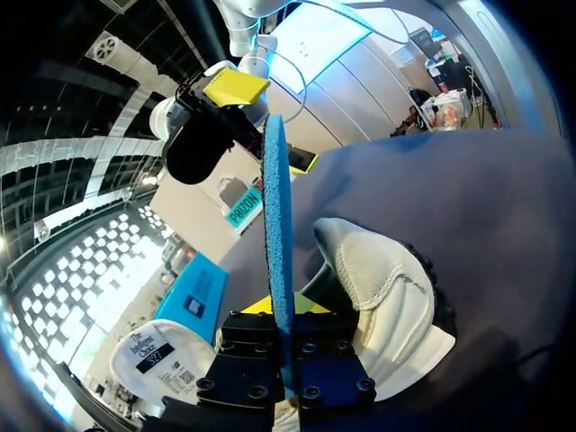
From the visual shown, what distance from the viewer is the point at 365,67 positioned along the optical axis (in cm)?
161.5

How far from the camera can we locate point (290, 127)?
6.092ft

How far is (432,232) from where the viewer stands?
0.510 feet

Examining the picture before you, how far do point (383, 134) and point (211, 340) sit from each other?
2.550 m

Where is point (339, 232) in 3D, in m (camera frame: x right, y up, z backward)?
(0.024, -0.006, -0.085)

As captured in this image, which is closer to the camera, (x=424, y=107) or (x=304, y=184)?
(x=304, y=184)

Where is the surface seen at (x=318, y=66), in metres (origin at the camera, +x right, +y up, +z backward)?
(0.284, 1.395, -1.284)

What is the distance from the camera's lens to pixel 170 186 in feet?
7.186

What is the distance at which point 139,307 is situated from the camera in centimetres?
422.1

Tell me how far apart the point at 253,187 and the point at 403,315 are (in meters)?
1.644

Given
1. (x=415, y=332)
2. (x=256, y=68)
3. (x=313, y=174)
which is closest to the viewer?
(x=415, y=332)

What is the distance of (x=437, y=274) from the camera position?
124 millimetres

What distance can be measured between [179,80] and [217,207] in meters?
4.567

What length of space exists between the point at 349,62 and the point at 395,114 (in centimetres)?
88.9

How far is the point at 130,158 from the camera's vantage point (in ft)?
14.540

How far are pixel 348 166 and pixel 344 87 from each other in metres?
1.939

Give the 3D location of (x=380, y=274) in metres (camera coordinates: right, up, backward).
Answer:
(0.039, -0.023, -0.070)

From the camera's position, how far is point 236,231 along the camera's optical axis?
1.765 meters

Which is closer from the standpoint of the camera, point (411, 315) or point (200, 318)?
point (411, 315)

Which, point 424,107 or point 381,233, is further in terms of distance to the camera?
point 424,107

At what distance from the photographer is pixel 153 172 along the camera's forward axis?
5364mm

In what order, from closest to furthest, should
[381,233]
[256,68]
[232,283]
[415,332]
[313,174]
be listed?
[415,332] → [381,233] → [256,68] → [232,283] → [313,174]

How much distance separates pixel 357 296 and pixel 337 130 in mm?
2171
